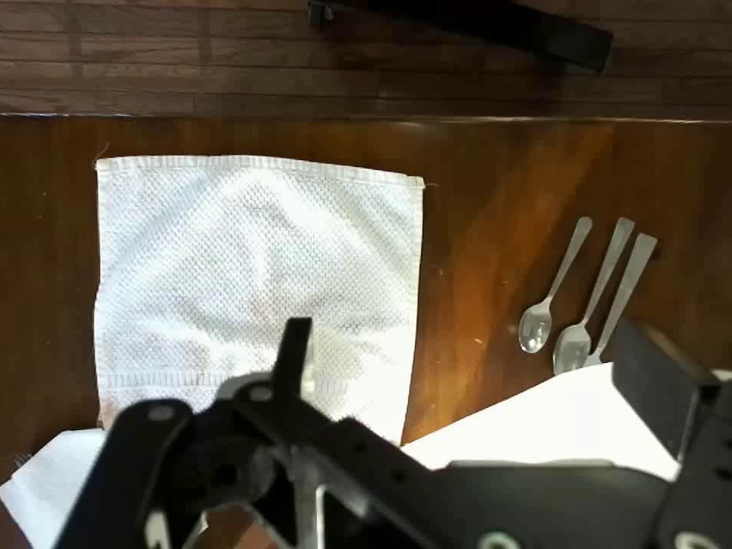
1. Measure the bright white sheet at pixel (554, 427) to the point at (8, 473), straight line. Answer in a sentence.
A straight line from the bright white sheet at pixel (554, 427) to the point at (8, 473) would be 51.6 centimeters long.
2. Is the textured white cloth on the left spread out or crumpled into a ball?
Spread out
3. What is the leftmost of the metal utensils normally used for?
Stirring or scooping food
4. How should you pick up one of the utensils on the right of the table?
Grip it by its thin handle
